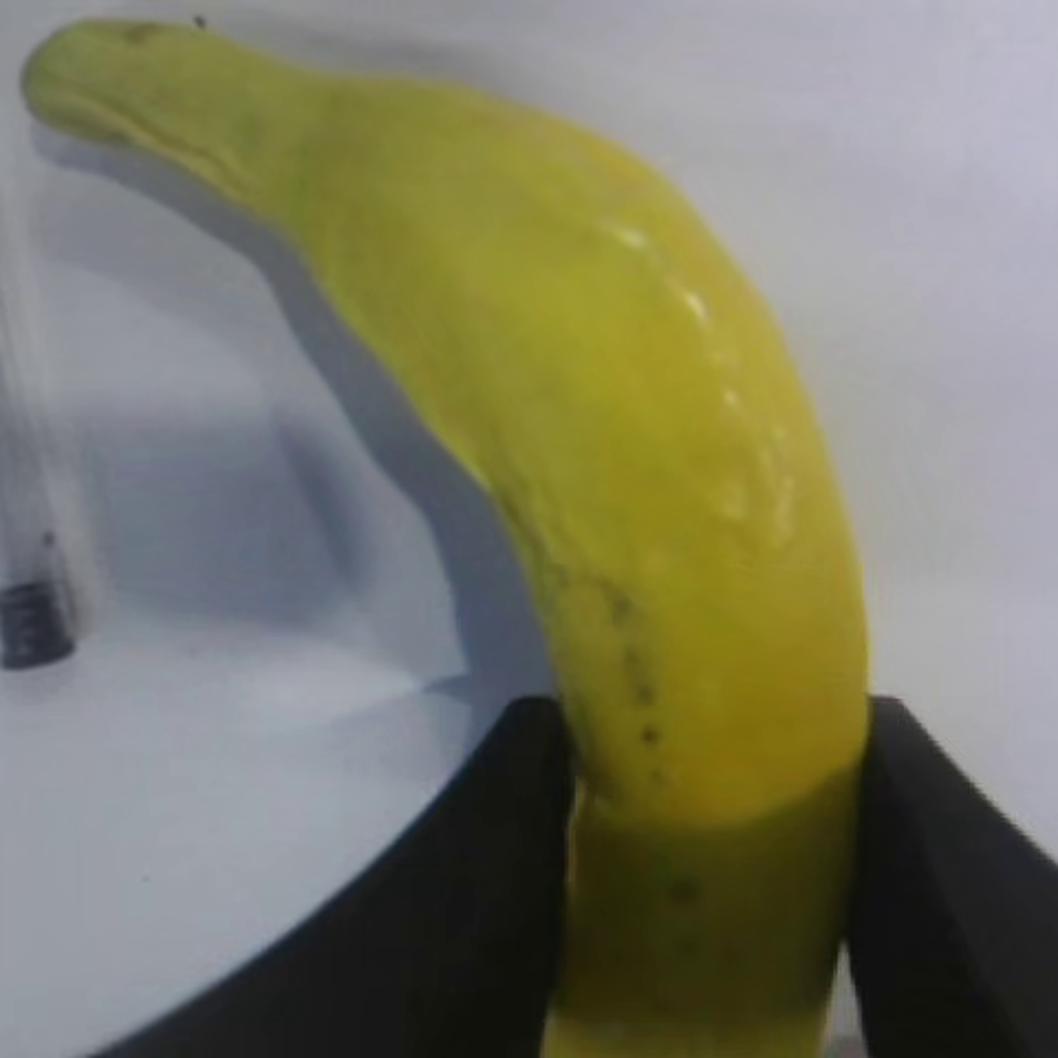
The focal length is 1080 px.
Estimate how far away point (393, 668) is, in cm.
13.5
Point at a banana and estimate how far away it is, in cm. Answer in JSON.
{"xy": [642, 441], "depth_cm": 9.2}
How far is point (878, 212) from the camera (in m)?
0.126
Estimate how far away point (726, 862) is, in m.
0.097
